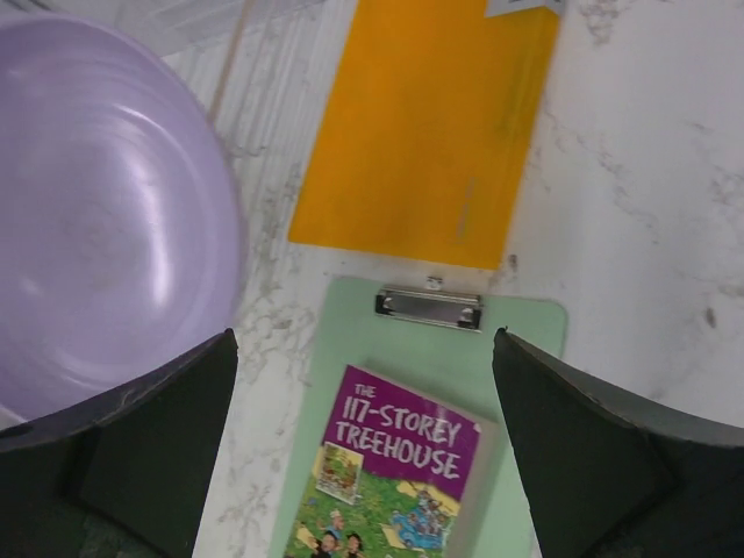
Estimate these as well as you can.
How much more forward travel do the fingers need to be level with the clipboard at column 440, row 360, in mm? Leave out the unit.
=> 104
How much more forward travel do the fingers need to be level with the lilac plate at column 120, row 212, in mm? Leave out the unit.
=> 96
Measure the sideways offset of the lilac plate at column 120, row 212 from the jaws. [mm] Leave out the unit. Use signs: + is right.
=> -125
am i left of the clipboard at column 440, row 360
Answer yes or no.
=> yes
